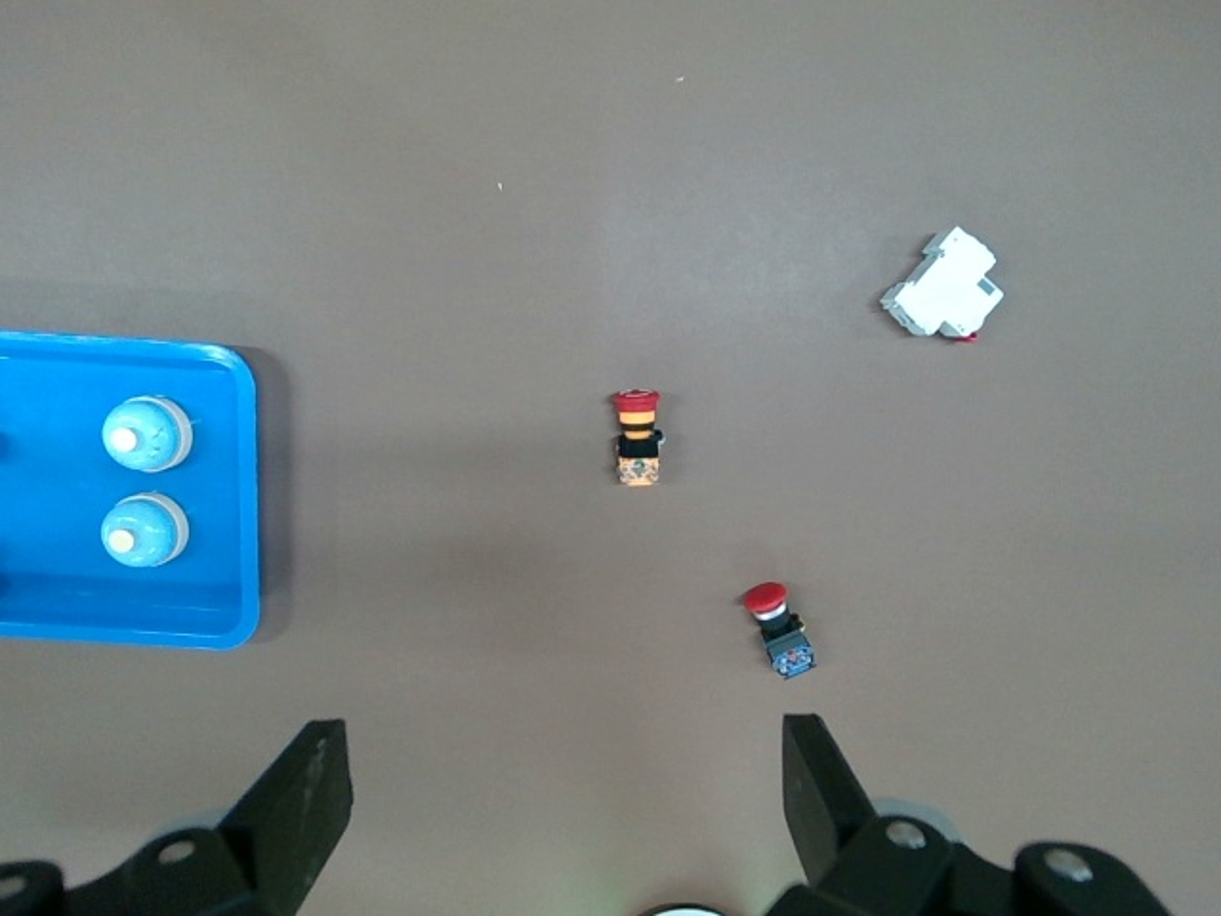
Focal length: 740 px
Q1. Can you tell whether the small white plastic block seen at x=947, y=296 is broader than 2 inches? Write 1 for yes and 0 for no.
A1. 1

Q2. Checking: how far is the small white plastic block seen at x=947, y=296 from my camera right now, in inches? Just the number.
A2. 22.8

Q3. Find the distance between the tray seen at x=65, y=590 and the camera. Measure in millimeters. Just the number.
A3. 659

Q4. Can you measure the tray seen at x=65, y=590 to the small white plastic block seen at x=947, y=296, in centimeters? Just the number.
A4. 80.1

